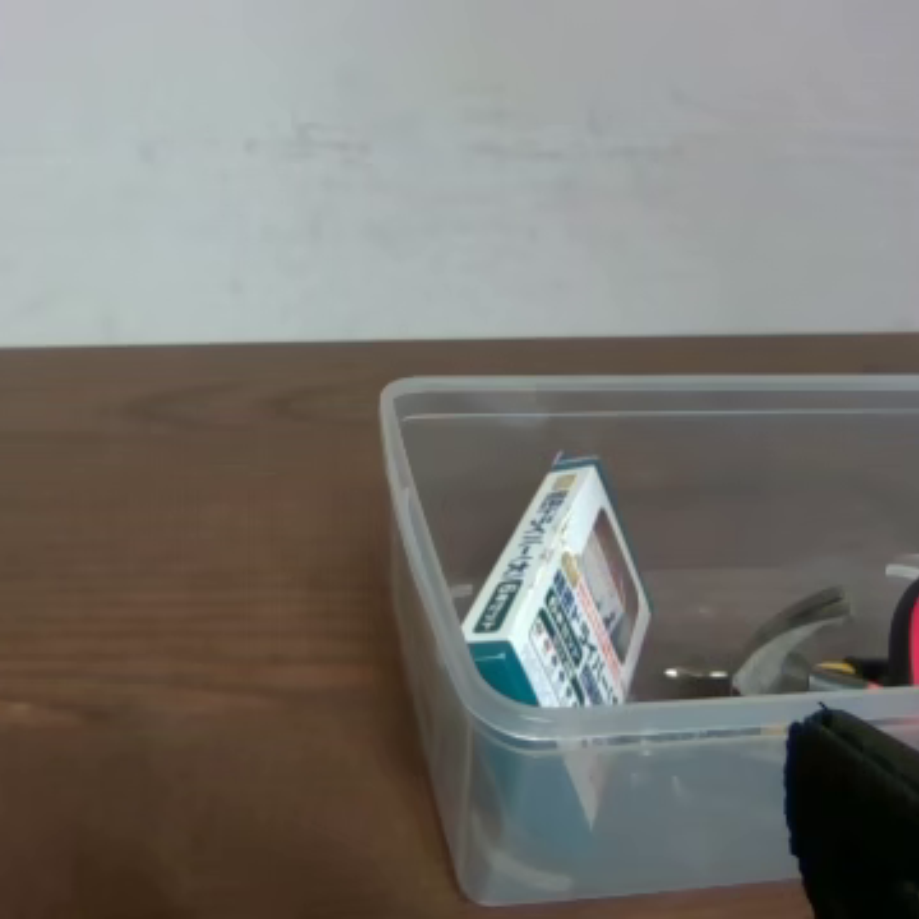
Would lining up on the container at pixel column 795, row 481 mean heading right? yep
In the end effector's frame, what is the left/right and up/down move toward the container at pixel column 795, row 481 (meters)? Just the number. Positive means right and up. [0.198, -0.110]
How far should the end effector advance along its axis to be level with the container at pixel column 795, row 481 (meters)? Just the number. 0.279
